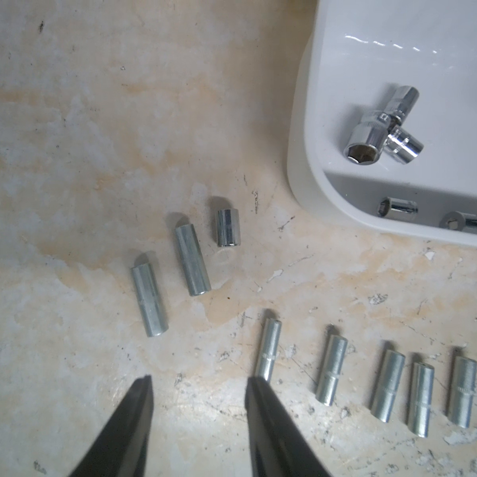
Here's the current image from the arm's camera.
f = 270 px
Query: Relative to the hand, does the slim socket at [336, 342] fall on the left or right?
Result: Right, that's it.
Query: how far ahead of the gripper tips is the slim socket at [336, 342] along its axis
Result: The slim socket at [336, 342]: 81mm.
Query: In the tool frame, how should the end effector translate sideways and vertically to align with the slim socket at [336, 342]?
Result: It's 96mm to the right and 64mm down.
